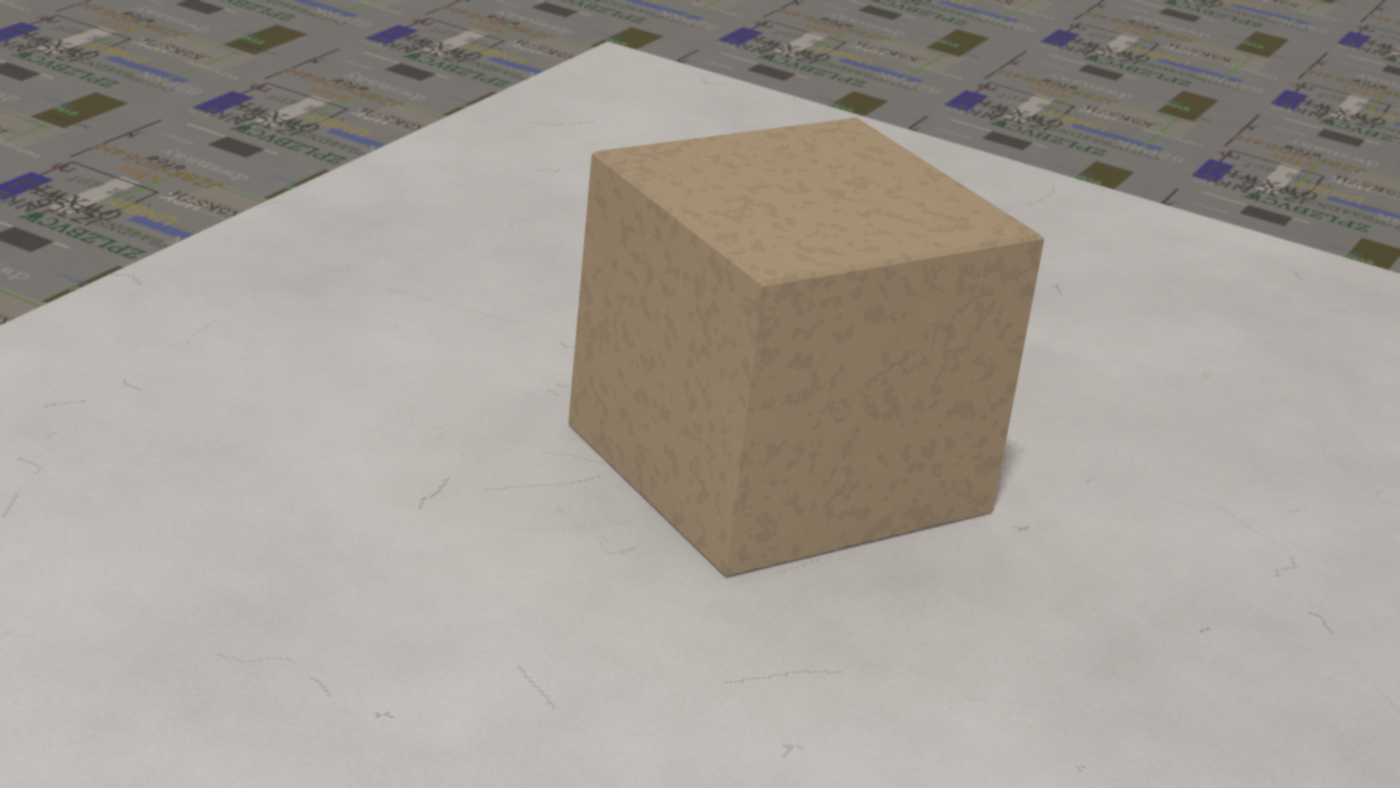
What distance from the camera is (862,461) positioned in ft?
1.452

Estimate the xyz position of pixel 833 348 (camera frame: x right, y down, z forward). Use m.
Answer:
(0.025, -0.008, 0.425)

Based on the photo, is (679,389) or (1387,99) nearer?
(679,389)

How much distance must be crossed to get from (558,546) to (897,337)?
0.251 ft

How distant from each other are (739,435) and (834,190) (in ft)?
0.187

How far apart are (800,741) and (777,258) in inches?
3.46

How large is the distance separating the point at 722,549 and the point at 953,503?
54mm

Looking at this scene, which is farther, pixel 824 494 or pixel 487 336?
pixel 487 336

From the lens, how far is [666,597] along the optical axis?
16.93 inches

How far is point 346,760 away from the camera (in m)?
0.377

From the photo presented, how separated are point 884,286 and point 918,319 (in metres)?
0.013

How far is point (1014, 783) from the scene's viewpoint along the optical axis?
0.390 metres

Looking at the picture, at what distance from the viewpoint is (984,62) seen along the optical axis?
3104 mm

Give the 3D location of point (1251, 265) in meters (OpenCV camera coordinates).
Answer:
(0.144, -0.034, 0.598)

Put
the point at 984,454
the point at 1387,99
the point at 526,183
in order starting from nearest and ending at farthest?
the point at 984,454 → the point at 526,183 → the point at 1387,99

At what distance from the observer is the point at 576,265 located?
1.822ft

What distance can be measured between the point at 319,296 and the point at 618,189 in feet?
0.351

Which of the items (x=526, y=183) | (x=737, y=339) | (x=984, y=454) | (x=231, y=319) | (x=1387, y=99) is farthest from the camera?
(x=1387, y=99)

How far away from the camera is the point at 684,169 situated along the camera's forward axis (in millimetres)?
451

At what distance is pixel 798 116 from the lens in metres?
0.660

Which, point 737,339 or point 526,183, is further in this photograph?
point 526,183

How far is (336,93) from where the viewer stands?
2758 millimetres

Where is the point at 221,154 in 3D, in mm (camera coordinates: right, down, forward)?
(-534, -267, 2560)
